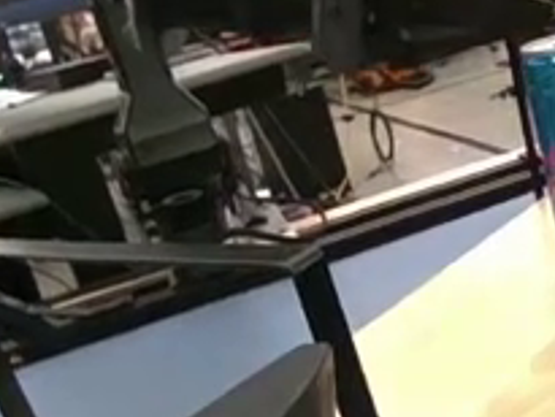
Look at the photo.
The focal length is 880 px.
The spot at pixel (123, 391) is how far from the camera?
=> 26.3 inches.
Ranking the spot at pixel (383, 328) and the spot at pixel (209, 150) by distance from the camera, which comes out farther?
=> The spot at pixel (209, 150).
Does the spot at pixel (106, 396) sit beyond the 60 inches mark from the camera? (yes/no)
=> No.
In terms of distance from the camera, does the spot at pixel (23, 136) exceed the spot at pixel (415, 361)? (yes/no)
=> Yes.
Depth to the spot at pixel (155, 177), please.
=> 30.6 inches.
What is the direct line distance between the spot at pixel (23, 136) and the spot at pixel (383, 328)?
=> 34.7 inches.
